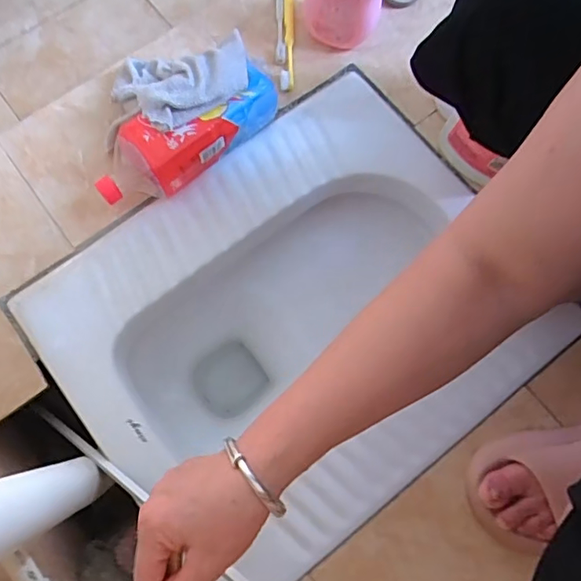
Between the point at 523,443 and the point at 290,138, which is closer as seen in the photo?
the point at 523,443

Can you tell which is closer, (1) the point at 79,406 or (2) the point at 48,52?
(1) the point at 79,406

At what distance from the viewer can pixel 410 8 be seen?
69.7 centimetres

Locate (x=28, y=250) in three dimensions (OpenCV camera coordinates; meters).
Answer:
(-0.305, -0.048, 0.564)

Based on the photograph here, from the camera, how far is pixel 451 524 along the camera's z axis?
539 millimetres

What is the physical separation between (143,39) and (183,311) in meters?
0.543

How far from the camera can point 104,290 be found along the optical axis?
21.68 inches

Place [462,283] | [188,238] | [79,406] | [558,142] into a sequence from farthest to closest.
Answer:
[188,238] > [79,406] > [462,283] > [558,142]

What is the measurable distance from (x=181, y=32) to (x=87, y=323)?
1.341ft

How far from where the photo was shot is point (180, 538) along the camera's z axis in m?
0.280

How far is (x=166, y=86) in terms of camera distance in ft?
1.800

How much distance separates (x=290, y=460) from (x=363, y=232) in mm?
424

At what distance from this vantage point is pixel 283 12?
2.226 feet

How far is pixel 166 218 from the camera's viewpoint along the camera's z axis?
0.575m

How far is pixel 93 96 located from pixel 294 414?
522 mm

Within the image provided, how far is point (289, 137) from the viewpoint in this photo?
63.5cm

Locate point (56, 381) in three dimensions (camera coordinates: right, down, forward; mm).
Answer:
(-253, 97, 527)

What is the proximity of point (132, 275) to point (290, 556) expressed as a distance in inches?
13.19

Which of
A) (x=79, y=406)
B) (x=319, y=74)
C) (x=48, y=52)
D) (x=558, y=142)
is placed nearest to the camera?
(x=558, y=142)

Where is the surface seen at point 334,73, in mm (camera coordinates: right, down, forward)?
(54, -280, 669)

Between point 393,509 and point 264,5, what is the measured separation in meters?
0.646

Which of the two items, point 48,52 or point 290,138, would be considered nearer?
point 290,138

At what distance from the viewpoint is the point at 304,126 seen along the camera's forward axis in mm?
643
